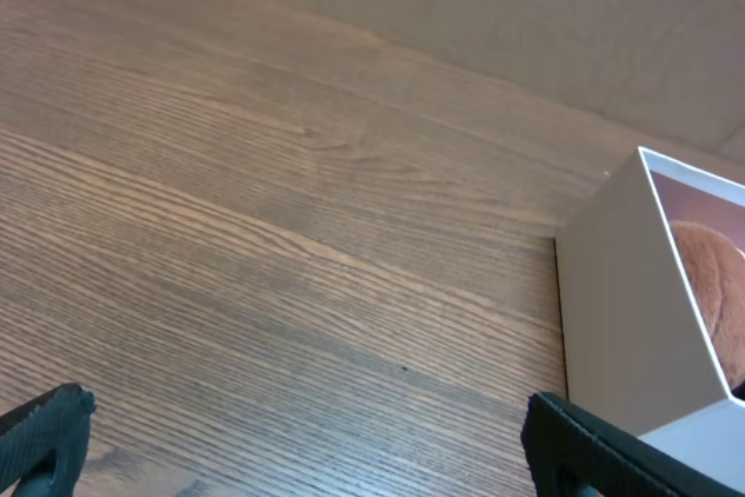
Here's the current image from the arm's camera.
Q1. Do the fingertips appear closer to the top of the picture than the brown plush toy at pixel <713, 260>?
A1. No.

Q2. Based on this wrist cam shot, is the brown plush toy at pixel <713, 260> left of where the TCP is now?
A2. no

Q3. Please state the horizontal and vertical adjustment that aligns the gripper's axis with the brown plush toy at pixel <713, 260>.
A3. Aligning the claw with the brown plush toy at pixel <713, 260> in the gripper's own frame takes 21.9 cm right and 3.8 cm down.

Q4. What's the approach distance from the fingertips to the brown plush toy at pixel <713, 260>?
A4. Ignoring sideways offset, the brown plush toy at pixel <713, 260> is ahead of the fingertips along the approach axis by 14.3 cm.

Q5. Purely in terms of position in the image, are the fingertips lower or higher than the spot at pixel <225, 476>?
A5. In the image, the fingertips appear higher than the spot at pixel <225, 476>.

